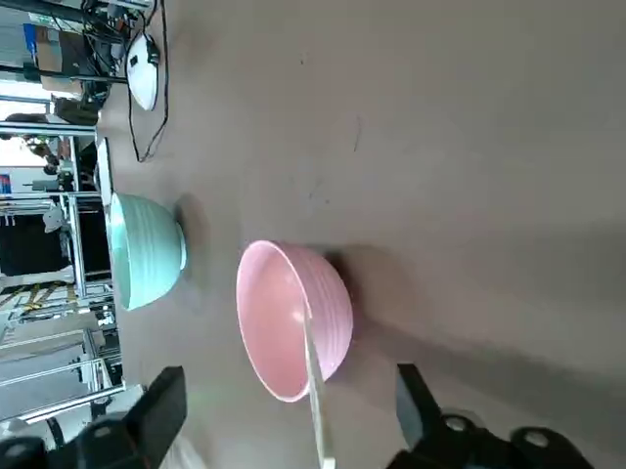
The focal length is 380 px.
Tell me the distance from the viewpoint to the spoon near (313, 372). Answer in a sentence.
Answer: Its depth is about 0.190 meters.
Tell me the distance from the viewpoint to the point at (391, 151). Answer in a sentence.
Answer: Its depth is about 0.243 meters.
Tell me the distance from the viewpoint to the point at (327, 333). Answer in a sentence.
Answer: Its depth is about 0.241 meters.
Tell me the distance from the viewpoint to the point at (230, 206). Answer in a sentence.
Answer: Its depth is about 0.473 meters.
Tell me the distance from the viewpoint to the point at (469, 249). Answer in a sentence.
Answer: Its depth is about 0.203 meters.
